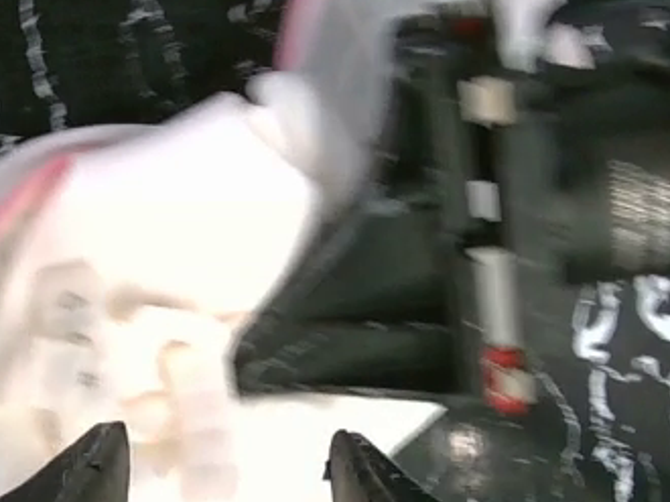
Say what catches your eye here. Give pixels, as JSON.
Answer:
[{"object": "round white mesh laundry bag", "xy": [19, 322]}]

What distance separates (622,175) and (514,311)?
0.041m

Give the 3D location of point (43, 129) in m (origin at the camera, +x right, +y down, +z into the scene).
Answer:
(-0.108, -0.045, 0.289)

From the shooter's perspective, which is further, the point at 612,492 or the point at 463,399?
the point at 612,492

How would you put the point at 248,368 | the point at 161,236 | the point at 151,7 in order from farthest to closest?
the point at 151,7 → the point at 248,368 → the point at 161,236

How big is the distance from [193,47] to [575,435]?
256 millimetres

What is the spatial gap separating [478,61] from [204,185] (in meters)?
0.082

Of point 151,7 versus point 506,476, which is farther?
point 506,476

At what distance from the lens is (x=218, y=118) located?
0.760 feet

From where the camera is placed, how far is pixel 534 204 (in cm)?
19.4

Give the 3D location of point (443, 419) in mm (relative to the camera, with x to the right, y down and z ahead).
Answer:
(49, 78, 365)

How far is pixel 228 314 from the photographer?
236 millimetres

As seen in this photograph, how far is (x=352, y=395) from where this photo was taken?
246 millimetres

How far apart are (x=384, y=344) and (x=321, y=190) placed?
0.049m

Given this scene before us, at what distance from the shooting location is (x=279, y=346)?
0.798 ft

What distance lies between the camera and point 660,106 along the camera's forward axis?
202mm

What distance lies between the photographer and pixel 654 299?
1.335 ft

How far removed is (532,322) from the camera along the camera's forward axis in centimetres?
20.8
